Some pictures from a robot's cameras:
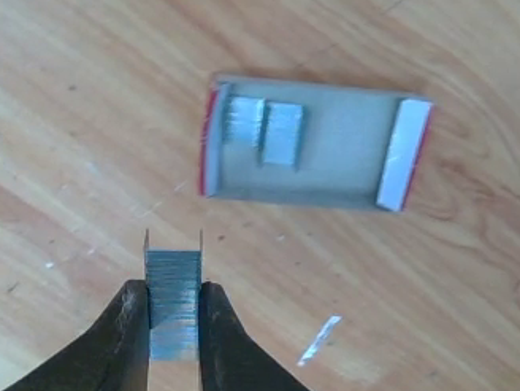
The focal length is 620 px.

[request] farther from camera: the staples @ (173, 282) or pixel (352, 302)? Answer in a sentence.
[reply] My answer is pixel (352, 302).
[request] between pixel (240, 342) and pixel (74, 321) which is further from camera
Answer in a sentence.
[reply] Pixel (74, 321) lies farther out.
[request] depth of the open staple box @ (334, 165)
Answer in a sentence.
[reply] It's roughly 20.5 cm from the lens.
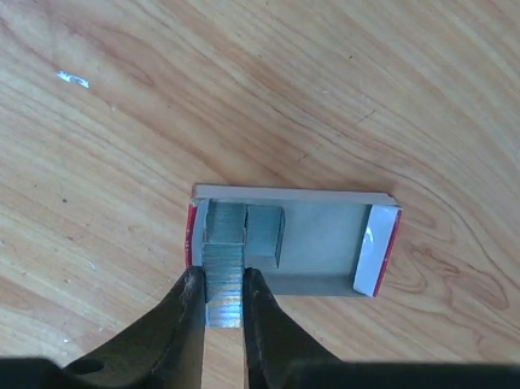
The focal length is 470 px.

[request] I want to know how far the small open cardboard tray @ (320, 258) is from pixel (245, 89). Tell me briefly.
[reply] Around 6.5 cm.
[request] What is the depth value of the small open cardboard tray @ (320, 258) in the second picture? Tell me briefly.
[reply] 16.7 cm, roughly.
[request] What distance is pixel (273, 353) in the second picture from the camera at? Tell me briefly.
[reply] Maybe 8.0 cm.
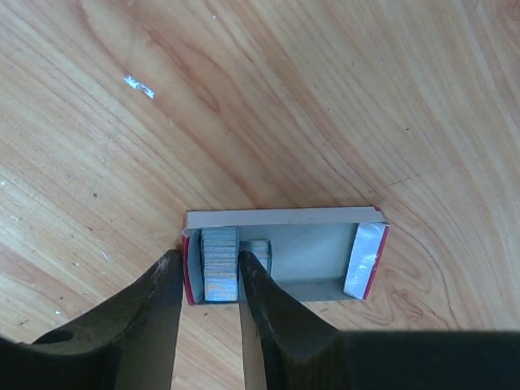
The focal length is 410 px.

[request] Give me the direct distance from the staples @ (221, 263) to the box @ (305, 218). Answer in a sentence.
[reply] My estimate is 3.3 cm.
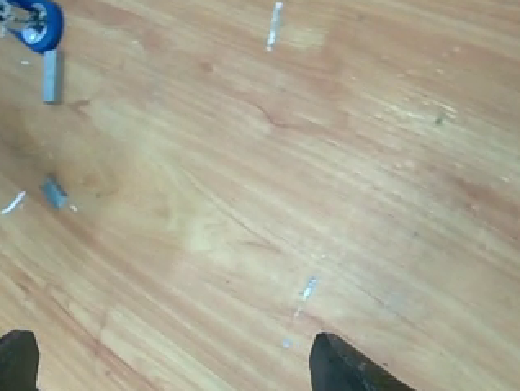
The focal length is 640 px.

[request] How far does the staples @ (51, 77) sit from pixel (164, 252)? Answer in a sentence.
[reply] I'd say 16.0 cm.
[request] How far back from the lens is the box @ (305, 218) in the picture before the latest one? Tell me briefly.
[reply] 14.0 cm.
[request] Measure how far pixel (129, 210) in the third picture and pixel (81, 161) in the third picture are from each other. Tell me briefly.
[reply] About 2.3 cm apart.
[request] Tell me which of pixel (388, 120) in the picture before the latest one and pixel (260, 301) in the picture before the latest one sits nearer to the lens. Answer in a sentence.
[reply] Pixel (260, 301) in the picture before the latest one is closer to the camera.
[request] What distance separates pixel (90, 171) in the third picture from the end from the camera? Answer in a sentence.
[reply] It's 14.9 cm away.
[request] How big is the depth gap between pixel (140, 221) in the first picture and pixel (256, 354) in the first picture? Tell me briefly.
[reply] 11.1 cm.
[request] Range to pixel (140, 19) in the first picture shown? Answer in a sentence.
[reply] It's 18.1 cm away.
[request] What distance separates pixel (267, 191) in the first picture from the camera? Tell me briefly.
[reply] 20.7 cm from the camera.
